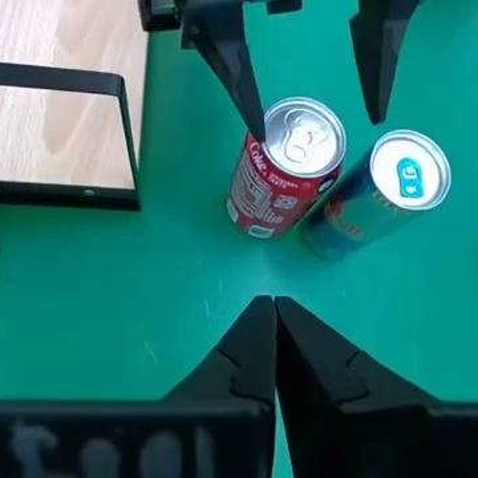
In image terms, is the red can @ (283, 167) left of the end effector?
Nope.
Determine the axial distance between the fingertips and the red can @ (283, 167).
The fingertips would draw even with the red can @ (283, 167) after a forward move of 161 mm.
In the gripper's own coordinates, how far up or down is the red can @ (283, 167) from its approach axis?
In the gripper's frame, the red can @ (283, 167) sits relative to its pointing line, up or down, at 7 mm up.
